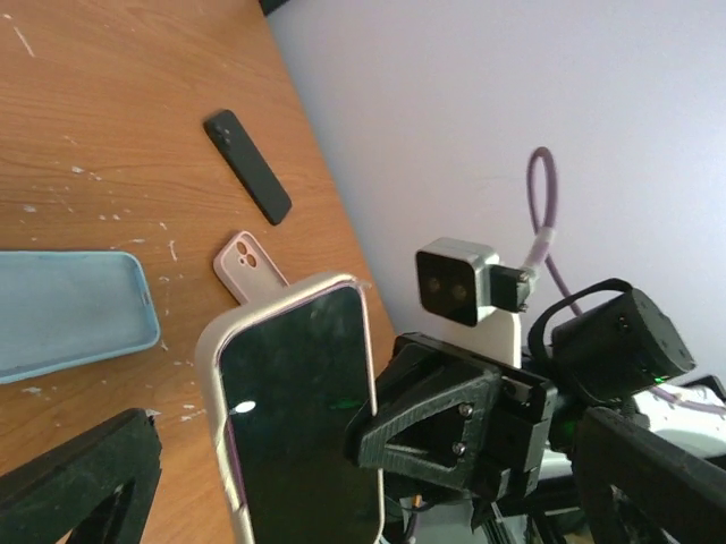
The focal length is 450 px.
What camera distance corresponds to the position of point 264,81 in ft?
2.264

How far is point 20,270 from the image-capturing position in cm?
27.2

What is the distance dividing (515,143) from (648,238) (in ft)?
0.809

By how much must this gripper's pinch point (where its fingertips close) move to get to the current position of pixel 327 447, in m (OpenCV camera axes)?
(-0.015, 0.038, 0.091)

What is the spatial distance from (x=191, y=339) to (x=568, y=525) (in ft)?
3.976

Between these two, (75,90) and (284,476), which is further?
(75,90)

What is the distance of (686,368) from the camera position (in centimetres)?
25.1

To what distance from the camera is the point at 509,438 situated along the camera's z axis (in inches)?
9.13

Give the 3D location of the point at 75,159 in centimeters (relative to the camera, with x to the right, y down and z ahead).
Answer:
(-21.9, -8.8, 33.9)

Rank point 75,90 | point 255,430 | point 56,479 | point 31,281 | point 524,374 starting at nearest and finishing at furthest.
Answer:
1. point 56,479
2. point 255,430
3. point 524,374
4. point 31,281
5. point 75,90

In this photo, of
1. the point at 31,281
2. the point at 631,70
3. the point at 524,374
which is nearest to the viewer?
the point at 524,374

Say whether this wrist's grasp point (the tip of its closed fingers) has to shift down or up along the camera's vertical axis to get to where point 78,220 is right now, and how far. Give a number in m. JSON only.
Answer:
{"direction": "up", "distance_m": 0.074}

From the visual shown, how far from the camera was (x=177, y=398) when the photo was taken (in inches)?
13.52

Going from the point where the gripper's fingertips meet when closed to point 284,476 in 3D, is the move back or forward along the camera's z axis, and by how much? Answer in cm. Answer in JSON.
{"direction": "forward", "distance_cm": 7.5}

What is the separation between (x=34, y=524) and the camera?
0.201ft

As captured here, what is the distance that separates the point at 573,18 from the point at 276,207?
53.0cm

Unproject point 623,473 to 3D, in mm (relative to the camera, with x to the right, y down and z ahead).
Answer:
(46, 35, 76)

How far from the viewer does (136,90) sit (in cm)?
42.7

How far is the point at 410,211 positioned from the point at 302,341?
64.6 centimetres

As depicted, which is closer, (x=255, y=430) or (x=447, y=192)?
(x=255, y=430)

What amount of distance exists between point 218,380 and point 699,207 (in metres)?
0.735

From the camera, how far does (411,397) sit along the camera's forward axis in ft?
0.712

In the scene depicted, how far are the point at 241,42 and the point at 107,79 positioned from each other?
320 millimetres

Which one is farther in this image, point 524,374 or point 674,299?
point 674,299

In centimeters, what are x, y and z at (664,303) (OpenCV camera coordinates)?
(46.2, 4.5, 66.6)

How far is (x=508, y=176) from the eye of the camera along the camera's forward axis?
28.46 inches

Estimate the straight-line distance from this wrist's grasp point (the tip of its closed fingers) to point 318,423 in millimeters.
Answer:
90
